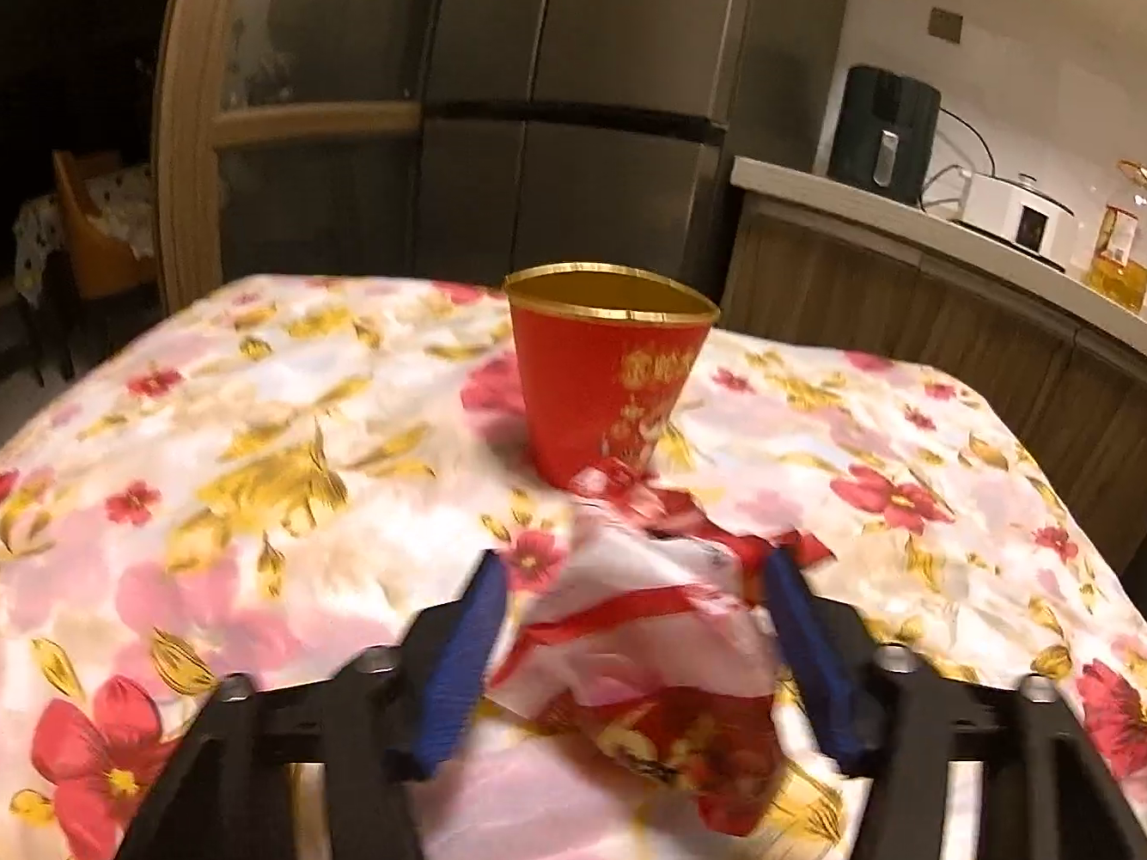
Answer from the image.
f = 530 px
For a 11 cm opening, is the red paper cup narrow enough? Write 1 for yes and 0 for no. 1
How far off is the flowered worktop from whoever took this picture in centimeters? 16.7 cm.
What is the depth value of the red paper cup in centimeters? 18.8 cm.
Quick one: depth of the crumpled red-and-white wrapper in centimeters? 10.1 cm.
